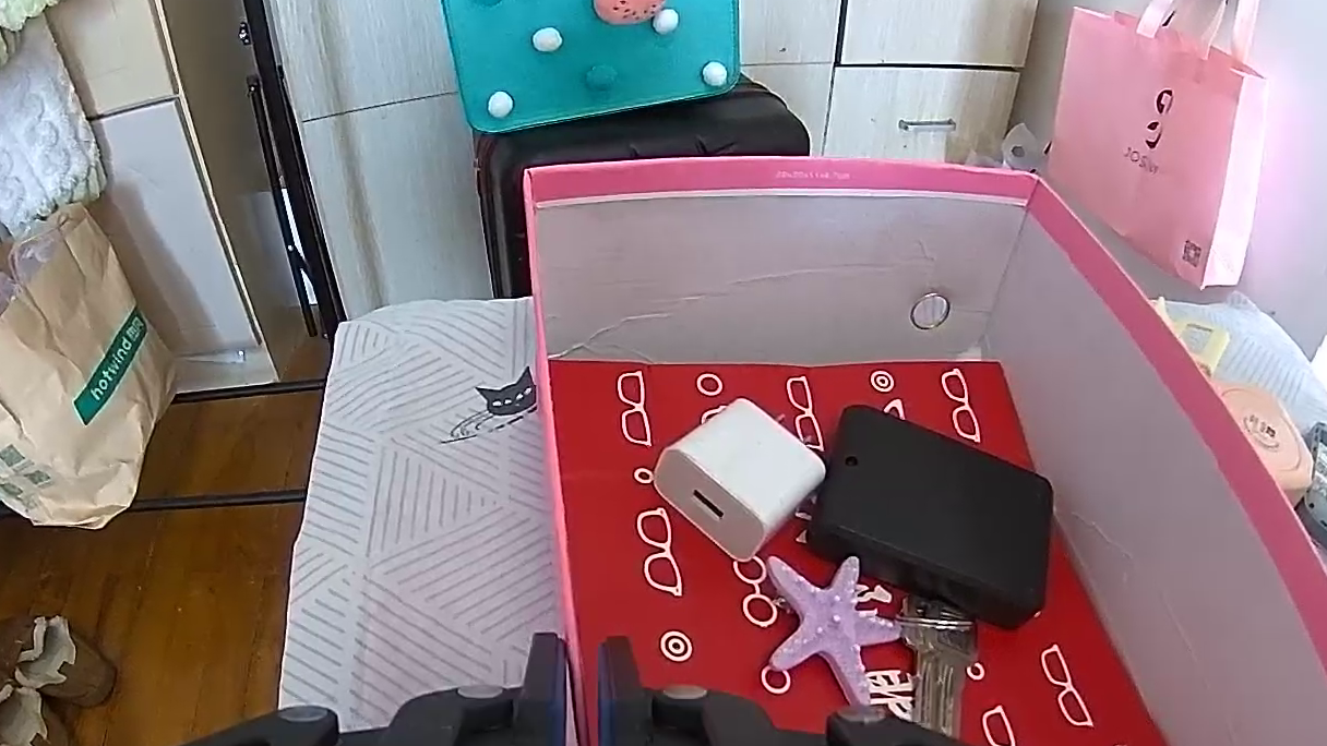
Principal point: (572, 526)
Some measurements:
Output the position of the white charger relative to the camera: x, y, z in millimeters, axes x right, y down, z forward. (53, 1, 256)
